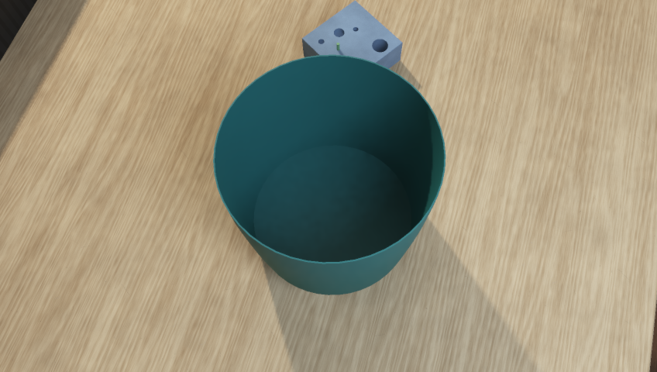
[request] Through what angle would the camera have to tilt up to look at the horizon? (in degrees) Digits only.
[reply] 67
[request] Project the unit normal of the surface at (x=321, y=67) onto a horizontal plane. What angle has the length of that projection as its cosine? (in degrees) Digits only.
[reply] 2
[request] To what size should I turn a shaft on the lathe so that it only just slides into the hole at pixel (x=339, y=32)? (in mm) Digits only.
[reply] 16
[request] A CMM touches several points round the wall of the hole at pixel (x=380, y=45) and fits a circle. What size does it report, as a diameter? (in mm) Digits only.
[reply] 24
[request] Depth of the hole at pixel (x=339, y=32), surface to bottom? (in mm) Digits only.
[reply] 9
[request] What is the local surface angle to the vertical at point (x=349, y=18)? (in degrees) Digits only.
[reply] 90
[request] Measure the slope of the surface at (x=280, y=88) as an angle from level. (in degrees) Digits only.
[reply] 87
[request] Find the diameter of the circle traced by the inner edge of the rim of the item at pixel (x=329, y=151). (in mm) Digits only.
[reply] 248
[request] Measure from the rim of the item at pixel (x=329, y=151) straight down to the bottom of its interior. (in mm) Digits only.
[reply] 197
